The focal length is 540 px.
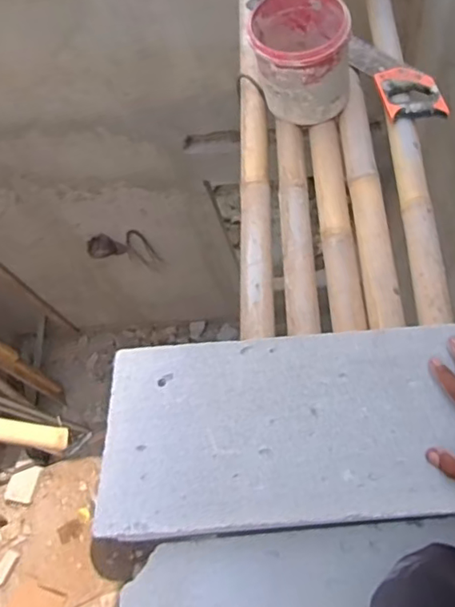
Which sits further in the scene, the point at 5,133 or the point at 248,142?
the point at 5,133

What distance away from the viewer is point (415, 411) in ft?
1.967

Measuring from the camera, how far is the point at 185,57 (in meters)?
2.092

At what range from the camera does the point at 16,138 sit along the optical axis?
2585 millimetres

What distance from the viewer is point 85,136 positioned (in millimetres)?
2572

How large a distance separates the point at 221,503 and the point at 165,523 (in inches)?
2.35

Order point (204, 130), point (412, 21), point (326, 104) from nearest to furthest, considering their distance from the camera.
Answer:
point (326, 104), point (412, 21), point (204, 130)

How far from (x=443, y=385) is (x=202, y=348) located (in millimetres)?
285

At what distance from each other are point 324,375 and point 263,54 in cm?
59.4

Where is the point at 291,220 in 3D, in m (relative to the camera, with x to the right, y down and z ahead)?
(0.118, -0.152, 0.970)

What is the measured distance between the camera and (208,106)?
228.9 cm

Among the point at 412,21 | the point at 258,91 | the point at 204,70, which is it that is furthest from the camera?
the point at 204,70

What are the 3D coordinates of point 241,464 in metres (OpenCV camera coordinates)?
(0.019, 0.172, 0.623)

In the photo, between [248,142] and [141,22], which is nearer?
[248,142]

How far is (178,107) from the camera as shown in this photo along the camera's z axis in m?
2.310

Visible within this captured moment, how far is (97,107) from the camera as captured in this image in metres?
2.356

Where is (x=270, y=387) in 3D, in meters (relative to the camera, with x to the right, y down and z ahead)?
(0.053, 0.094, 0.644)

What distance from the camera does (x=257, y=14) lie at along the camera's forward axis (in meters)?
0.962

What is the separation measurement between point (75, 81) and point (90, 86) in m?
0.064

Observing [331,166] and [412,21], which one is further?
[412,21]

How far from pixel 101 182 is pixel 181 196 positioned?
40.4cm

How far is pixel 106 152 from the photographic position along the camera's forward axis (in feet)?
8.605

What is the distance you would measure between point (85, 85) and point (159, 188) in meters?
0.695
